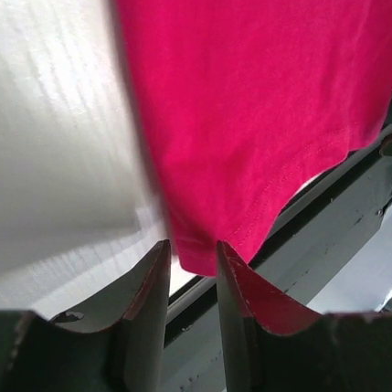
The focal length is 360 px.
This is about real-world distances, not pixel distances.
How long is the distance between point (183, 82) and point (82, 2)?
0.039m

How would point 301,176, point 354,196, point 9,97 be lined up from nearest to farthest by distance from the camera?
point 9,97
point 301,176
point 354,196

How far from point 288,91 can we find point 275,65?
1.8 cm

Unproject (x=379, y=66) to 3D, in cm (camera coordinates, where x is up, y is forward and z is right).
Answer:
(7.3, 20.3, 10.4)

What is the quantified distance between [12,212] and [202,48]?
8.0cm

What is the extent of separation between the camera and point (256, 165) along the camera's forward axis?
0.164 m

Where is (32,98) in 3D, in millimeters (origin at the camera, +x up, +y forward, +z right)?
(26, 96, -44)

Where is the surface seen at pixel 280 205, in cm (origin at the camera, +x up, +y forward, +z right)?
(-0.5, 18.6, 4.4)

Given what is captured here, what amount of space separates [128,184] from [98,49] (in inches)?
1.90

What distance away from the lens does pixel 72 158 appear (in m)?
0.112

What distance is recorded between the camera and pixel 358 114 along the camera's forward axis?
0.213 meters

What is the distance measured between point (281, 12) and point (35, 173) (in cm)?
10.7

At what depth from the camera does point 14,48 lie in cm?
8.8

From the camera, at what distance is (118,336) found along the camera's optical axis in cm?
5.7

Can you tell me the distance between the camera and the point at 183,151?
0.433 ft

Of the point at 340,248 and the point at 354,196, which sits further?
the point at 340,248

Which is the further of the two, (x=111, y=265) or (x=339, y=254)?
(x=339, y=254)

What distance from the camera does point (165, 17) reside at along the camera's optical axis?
0.105m

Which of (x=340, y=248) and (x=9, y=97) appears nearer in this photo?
(x=9, y=97)

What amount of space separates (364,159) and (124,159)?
0.241m

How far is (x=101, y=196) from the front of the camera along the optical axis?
0.417ft

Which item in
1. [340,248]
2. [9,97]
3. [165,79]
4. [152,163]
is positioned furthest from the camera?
[340,248]

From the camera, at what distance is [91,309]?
7.8 centimetres
